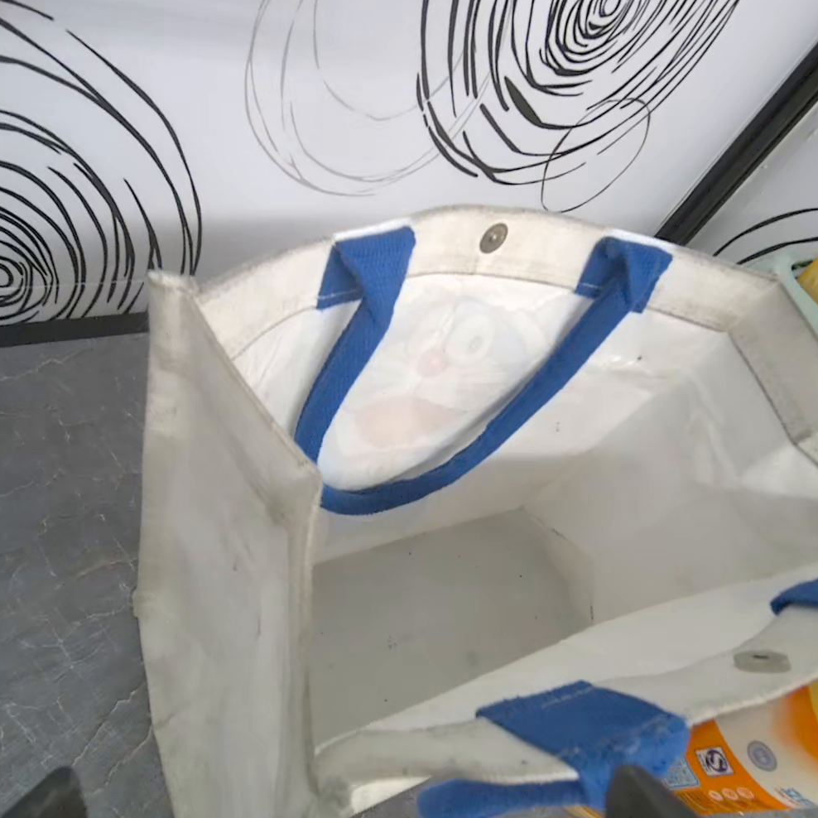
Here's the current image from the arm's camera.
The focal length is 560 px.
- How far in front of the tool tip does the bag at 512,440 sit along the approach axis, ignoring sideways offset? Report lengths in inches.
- 10.6 inches
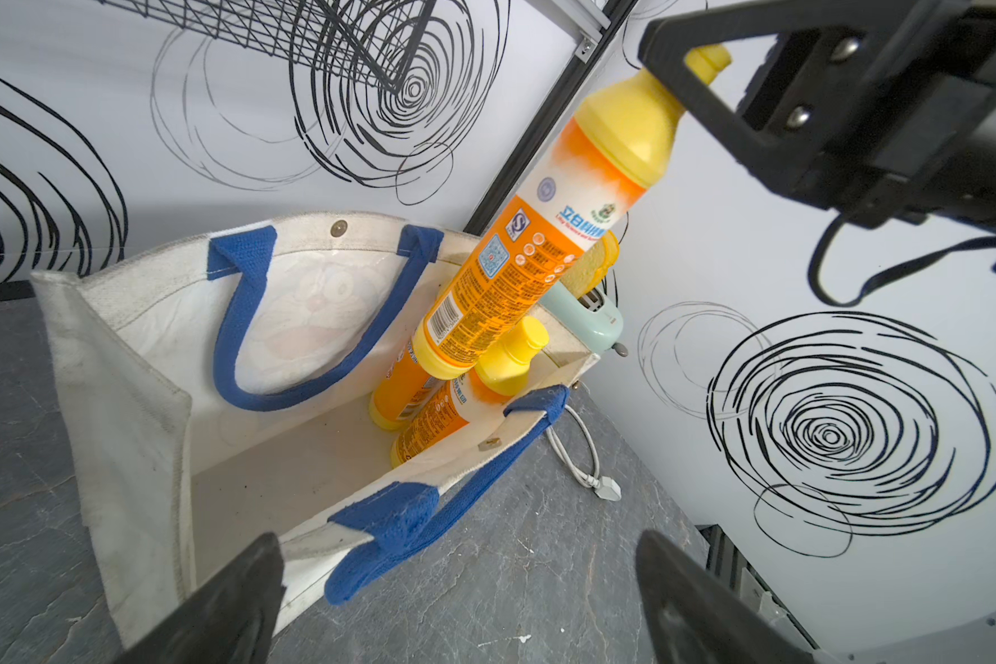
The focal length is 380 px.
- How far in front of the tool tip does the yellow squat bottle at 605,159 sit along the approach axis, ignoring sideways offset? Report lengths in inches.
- 5.0 inches
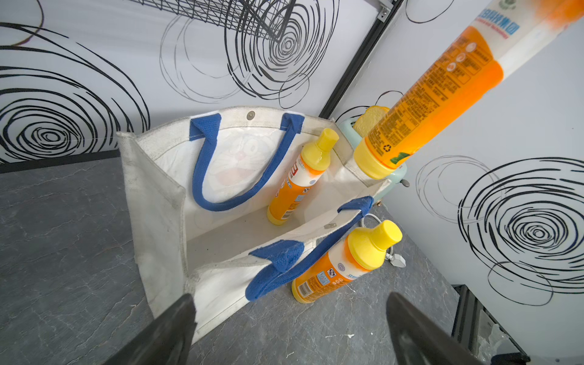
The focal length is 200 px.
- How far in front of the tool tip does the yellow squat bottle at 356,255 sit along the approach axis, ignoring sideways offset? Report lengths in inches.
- 5.3 inches
